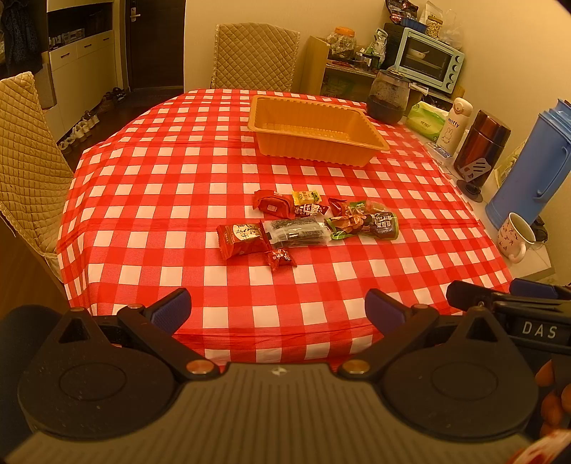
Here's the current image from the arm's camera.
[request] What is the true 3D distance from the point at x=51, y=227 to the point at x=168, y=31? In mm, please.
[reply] Roughly 2727 millimeters in a straight line.
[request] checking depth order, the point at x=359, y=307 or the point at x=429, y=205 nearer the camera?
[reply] The closer one is the point at x=359, y=307.
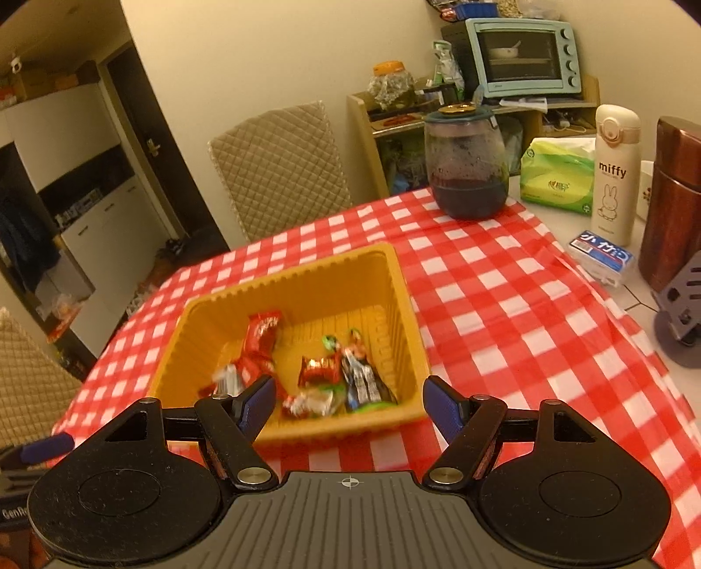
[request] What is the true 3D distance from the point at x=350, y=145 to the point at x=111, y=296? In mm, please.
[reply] Roughly 2011 millimeters in a straight line.
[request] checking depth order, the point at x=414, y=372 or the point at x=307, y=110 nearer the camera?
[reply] The closer one is the point at x=414, y=372.
